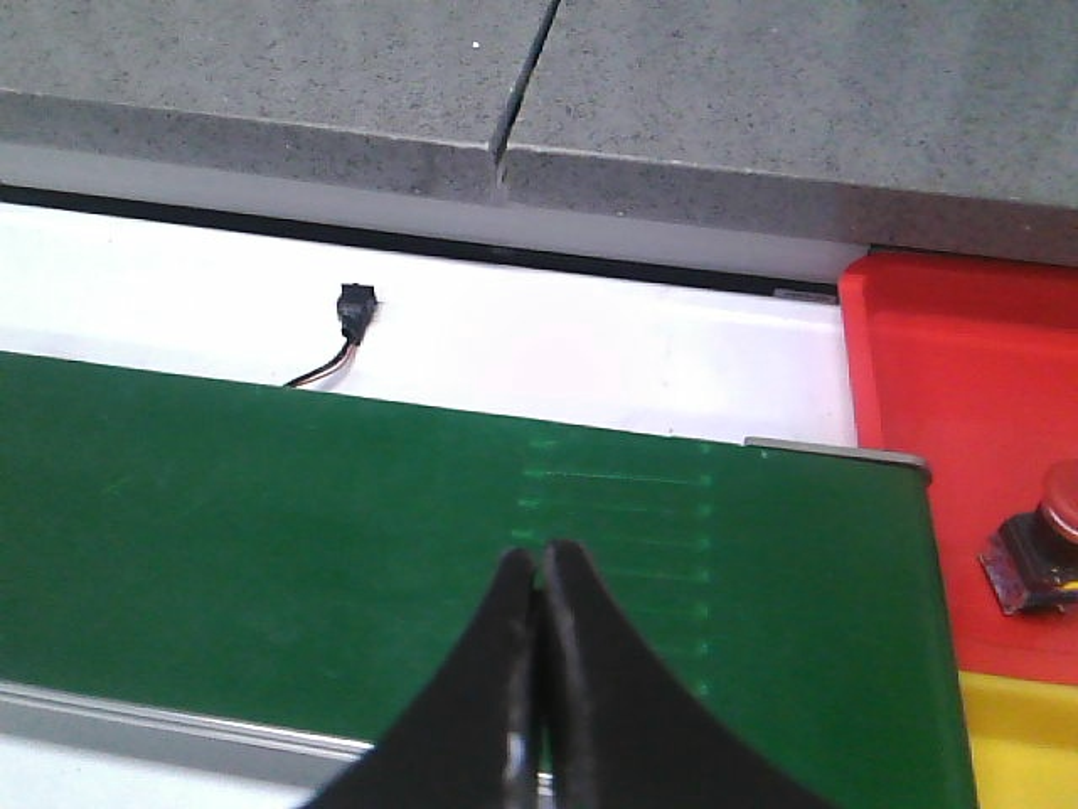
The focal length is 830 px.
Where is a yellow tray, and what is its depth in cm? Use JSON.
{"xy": [1023, 723], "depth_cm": 34.3}
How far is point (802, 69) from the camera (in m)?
0.518
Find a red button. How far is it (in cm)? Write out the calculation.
Pixel: (1061, 481)
Endpoints: (1059, 462), (1059, 531)
Apparent span = 531 - 462 = 69 px
True span ≈ 2.9 cm
Distance from the camera = focal length * true span / apparent span = 830 * 2.9 / 69 = 34.9 cm
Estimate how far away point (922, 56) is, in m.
0.529
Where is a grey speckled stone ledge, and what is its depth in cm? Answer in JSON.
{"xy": [912, 125], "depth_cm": 47.8}
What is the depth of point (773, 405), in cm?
46.8
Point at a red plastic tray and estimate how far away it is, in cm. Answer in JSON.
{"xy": [960, 344], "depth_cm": 49.5}
